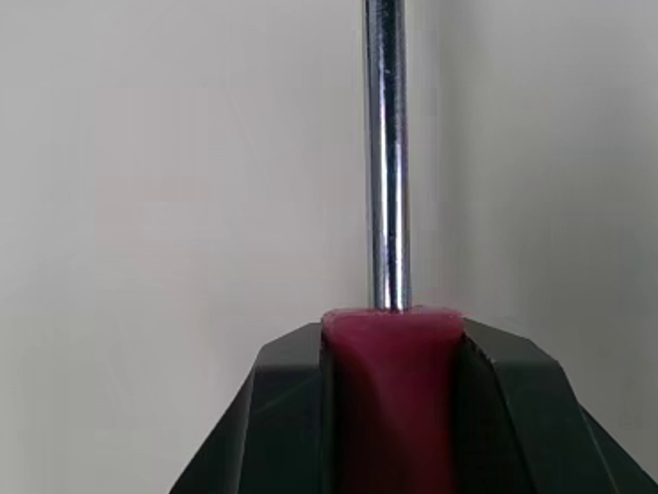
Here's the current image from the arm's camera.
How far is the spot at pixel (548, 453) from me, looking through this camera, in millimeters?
approx. 63 millimeters
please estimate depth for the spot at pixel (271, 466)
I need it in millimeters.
approx. 64 millimeters
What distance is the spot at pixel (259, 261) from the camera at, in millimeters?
approx. 145 millimeters
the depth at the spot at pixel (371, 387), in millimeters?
approx. 84 millimeters
